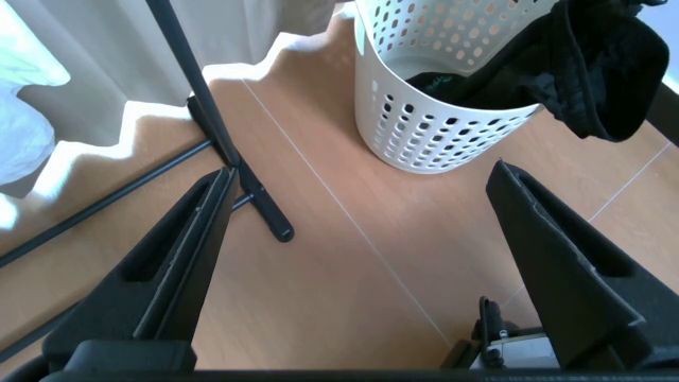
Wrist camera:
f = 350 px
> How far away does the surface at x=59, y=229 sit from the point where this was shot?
71.8 centimetres
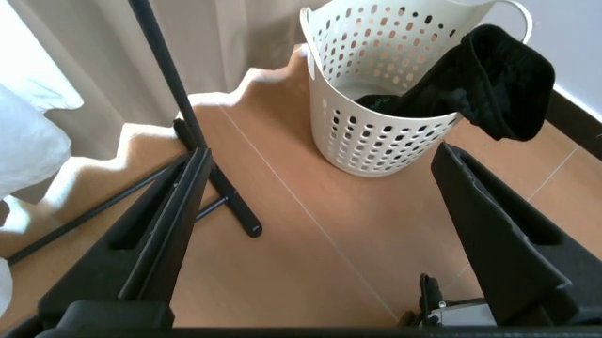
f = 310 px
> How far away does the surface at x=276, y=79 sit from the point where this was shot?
103.1 centimetres
